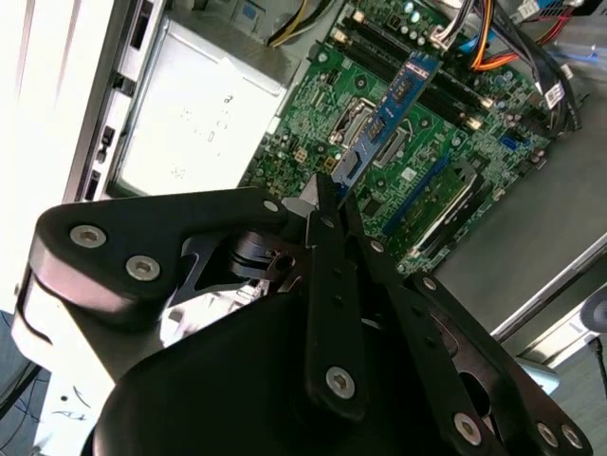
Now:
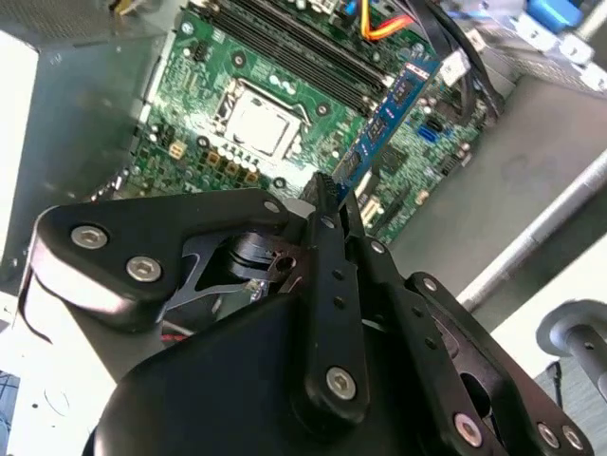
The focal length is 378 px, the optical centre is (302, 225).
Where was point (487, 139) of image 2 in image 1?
[559, 147]
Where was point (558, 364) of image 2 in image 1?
[598, 339]
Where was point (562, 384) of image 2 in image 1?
[604, 356]
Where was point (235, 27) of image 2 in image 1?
[363, 56]
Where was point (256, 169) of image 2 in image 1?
hidden
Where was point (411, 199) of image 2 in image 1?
[489, 196]
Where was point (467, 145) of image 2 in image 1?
[542, 152]
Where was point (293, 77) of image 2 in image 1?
hidden
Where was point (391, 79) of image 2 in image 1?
[487, 100]
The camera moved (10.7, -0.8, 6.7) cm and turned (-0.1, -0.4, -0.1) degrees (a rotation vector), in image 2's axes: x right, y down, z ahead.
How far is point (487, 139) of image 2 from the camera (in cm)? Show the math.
Same point in image 1: (559, 147)
Lens distortion: small
Without the rotation = (559, 147) rotated by (0.1, 0.4, 0.1) degrees = (563, 146)
Disparity in x = 563 - 487 = 76 px
Pixels from centre = 563 - 302 = 261 px
Depth = (focal length * move right - pixels from centre * move ahead) / disparity = (378 * 10.7 - 261 * 6.7) / 76 = (4044.6 - 1748.7) / 76 = 2295.9 / 76 = 30.2 cm
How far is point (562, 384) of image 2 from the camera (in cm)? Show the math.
Same point in image 1: (604, 356)
Lens distortion: small
Without the rotation = (604, 356) rotated by (0.1, 0.4, 0.1) degrees = (608, 357)
Disparity in x = 608 - 562 = 46 px
Pixels from centre = 608 - 302 = 306 px
Depth = (focal length * move right - pixels from centre * move ahead) / disparity = (378 * 10.7 - 306 * 6.7) / 46 = (4044.6 - 2050.2) / 46 = 1994.4 / 46 = 43.4 cm
